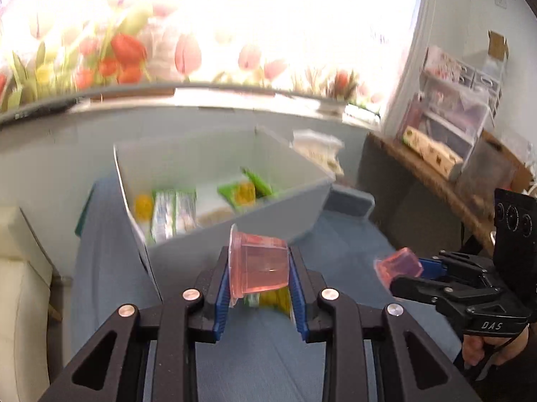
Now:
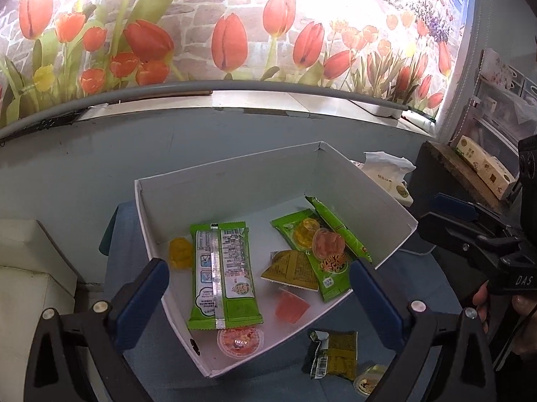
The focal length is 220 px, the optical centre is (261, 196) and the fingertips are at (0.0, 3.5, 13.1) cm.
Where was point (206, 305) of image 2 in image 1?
[159, 238]
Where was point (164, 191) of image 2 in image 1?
[134, 155]
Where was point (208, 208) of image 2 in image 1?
[167, 174]
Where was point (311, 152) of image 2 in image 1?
[249, 134]
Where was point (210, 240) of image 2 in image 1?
[167, 198]
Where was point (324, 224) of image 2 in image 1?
[259, 189]
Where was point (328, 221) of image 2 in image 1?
[262, 184]
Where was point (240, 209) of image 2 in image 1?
[193, 178]
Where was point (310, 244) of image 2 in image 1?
[247, 201]
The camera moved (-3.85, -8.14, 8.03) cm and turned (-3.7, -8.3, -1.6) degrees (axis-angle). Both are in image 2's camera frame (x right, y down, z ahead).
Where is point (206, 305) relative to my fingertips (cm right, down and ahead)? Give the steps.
In image 1: (159, 238)
Lens distortion: too large to triangulate
Depth ≈ 20.6 cm
Right of the camera ≈ -5.7 cm
Down from the camera ≈ 11.5 cm
From the fingertips = (right, down, depth) - fingertips = (-5.7, 11.5, 20.6) - (0.0, 3.5, 13.1) = (-5.7, 8.0, 7.5) cm
Is that point where the fingertips would close? no
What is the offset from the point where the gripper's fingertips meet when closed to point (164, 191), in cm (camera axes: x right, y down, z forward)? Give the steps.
In image 1: (134, 155)
Lens distortion: too large to triangulate
Depth ≈ 23.9 cm
Right of the camera ≈ -11.2 cm
Down from the camera ≈ -0.6 cm
From the fingertips = (right, down, depth) - fingertips = (-11.2, -0.6, 23.9) - (0.0, 3.5, 13.1) = (-11.2, -4.1, 10.8) cm
Is that point where the fingertips would close? no
